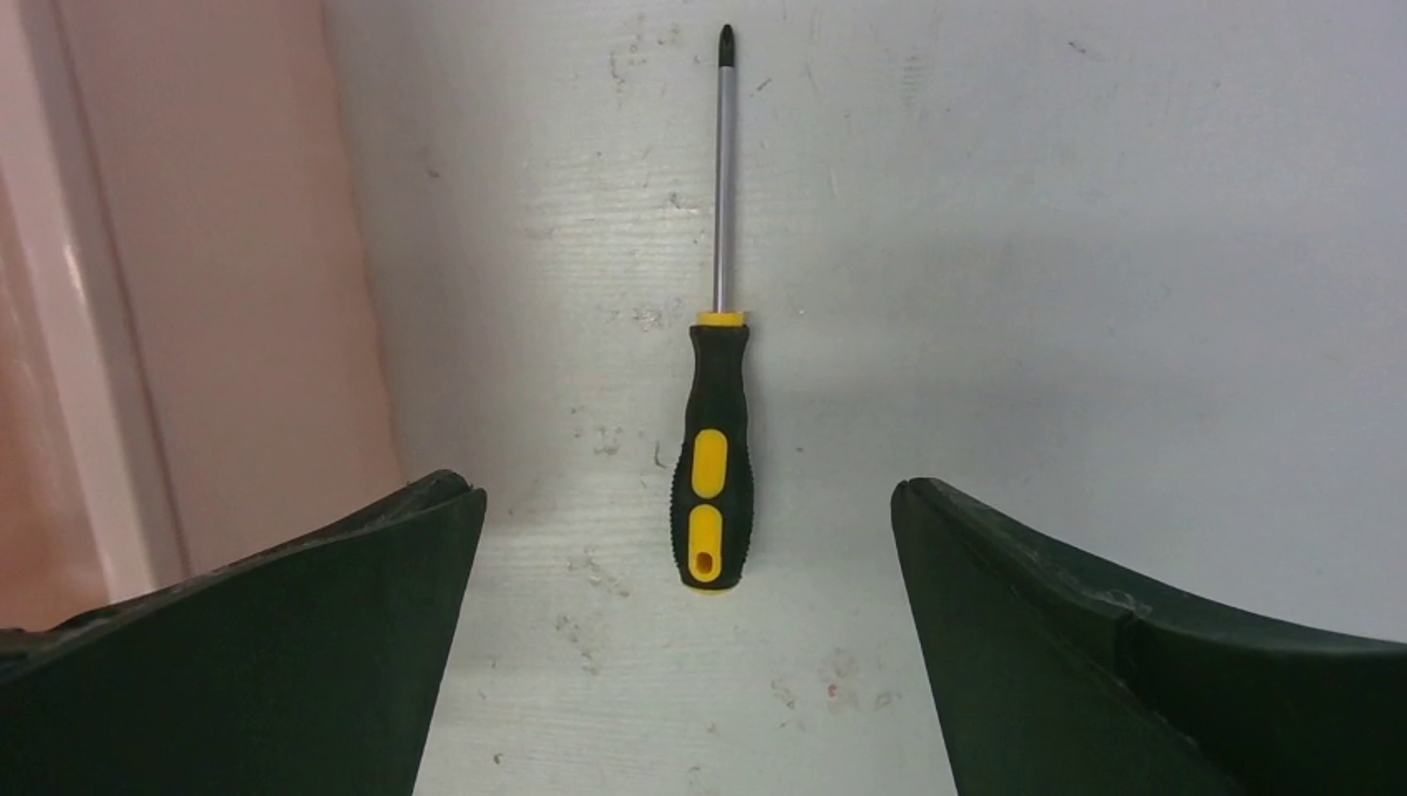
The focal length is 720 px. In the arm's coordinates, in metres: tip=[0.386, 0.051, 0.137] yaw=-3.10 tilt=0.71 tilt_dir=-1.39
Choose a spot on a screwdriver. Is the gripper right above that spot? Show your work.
Screwdriver: at (710, 496)
Spot straight below the gripper: (724, 398)
Gap right in the picture: about -0.003 m
Gap up in the picture: about -0.033 m
Picture right, in the arm's axes = (cos(yaw), sin(yaw)) = (cos(-3.10), sin(-3.10)) = (-0.999, -0.042)
Picture up, in the arm's axes = (-sin(yaw), cos(yaw)) = (0.042, -0.999)
Move = gap right * picture right + gap up * picture up = -0.003 * (-0.999, -0.042) + (-0.033) * (0.042, -0.999) = (0.002, 0.033) m
Goal = tip + move = (0.386, 0.051) + (0.002, 0.033) = (0.388, 0.084) m
Length of the move = sqrt(0.002^2 + 0.033^2) = 0.033 m
Lined up (within 0.02 m)? 0.033 >= 0.02, so no
